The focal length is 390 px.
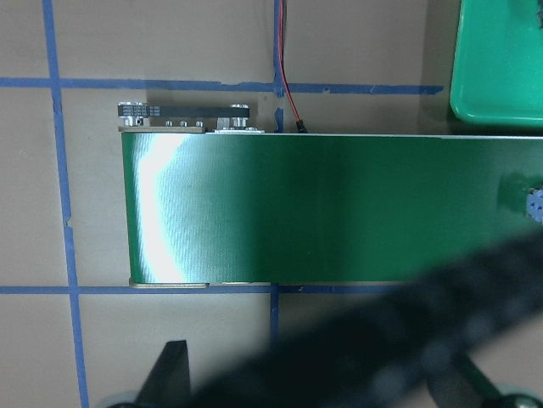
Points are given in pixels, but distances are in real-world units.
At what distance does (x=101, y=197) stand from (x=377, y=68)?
0.34 m

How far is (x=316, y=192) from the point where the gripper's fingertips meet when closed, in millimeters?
239

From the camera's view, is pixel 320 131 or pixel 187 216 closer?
pixel 187 216

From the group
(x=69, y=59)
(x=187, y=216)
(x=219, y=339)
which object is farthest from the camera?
(x=219, y=339)

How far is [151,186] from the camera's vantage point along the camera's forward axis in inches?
14.82

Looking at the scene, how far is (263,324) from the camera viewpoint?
1.612 feet

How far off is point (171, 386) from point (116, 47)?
391 mm

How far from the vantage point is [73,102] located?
0.42 metres

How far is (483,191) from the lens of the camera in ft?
1.31

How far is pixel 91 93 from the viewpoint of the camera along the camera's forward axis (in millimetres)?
424

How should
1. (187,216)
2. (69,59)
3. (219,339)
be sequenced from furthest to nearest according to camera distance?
(219,339) > (69,59) > (187,216)

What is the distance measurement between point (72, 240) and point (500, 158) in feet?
1.55

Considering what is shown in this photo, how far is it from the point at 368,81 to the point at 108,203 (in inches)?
12.76

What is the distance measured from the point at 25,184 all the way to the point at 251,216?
0.868ft

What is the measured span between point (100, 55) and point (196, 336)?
1.119 ft

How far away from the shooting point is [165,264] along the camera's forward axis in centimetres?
39.2

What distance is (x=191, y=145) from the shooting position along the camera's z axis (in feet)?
1.21

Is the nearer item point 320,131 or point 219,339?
point 320,131

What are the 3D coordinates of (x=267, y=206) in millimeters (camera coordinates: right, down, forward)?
(-6, 1, 387)

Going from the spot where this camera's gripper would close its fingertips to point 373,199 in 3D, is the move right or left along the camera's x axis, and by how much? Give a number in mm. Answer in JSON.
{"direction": "right", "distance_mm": 87}

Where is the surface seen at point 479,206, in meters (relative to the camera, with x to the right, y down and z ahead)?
(0.211, 0.001, 0.403)

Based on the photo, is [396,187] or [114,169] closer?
[396,187]

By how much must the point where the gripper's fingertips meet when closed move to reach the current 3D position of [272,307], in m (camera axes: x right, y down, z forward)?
(-0.014, 0.068, 0.327)

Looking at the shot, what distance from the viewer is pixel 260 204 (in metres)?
0.39

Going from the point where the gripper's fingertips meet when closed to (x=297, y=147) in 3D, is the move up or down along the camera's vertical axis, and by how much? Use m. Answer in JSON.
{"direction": "up", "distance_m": 0.113}

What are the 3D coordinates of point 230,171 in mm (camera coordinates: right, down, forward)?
(-42, -33, 377)

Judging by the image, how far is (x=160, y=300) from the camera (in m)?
0.48
